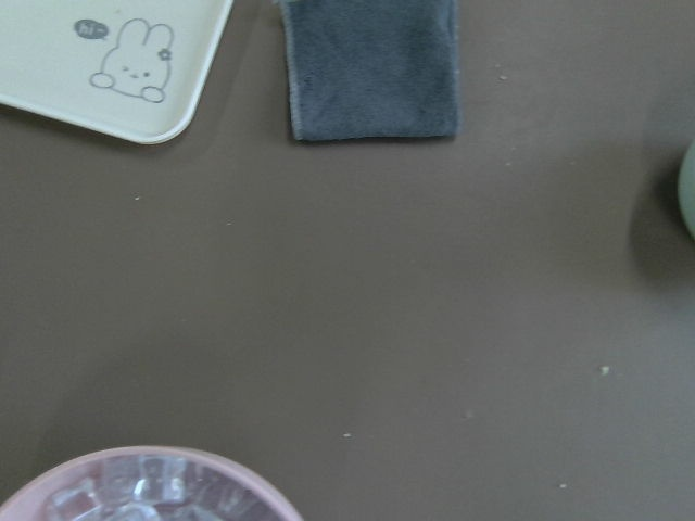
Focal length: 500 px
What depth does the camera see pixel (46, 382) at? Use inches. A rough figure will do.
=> 14 in
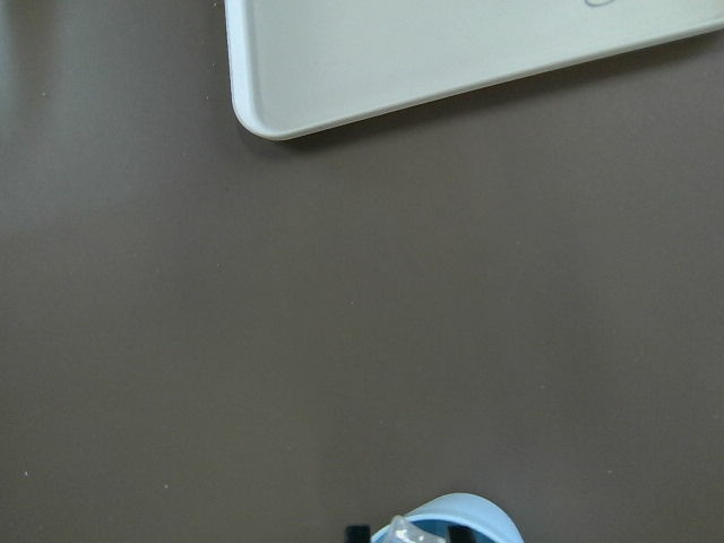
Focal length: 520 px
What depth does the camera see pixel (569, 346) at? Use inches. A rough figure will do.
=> 10 in
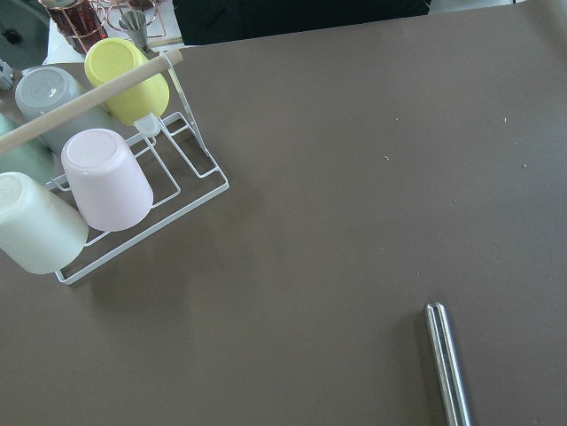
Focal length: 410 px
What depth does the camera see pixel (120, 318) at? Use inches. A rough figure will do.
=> 19 in
